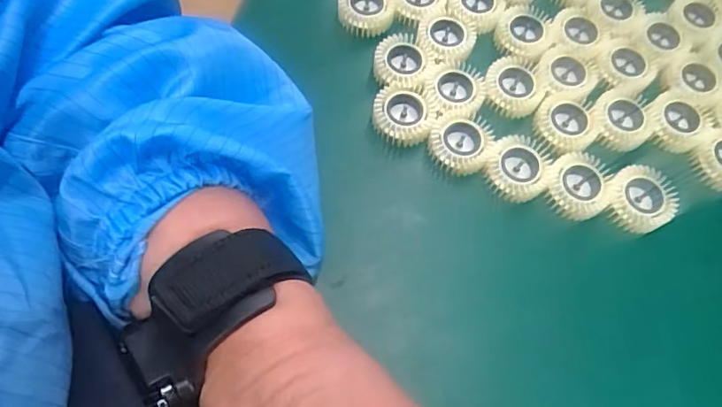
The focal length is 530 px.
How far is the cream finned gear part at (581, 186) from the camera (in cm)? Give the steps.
Edges: (577, 152), (577, 220)
Real size: about 3.4 cm
Size in pixels = 220 - 152 = 68 px
Depth = focal length * real size / size in pixels = 530 * 3.4 / 68 = 26.5 cm
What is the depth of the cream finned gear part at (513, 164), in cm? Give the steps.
Edges: (483, 166), (549, 166)
Real size: about 3.2 cm
Size in pixels = 549 - 483 = 66 px
Depth = focal length * real size / size in pixels = 530 * 3.2 / 66 = 25.7 cm
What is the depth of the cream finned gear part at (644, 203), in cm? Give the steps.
Edges: (609, 199), (679, 199)
Real size: about 3.4 cm
Size in pixels = 679 - 609 = 70 px
Depth = focal length * real size / size in pixels = 530 * 3.4 / 70 = 25.7 cm
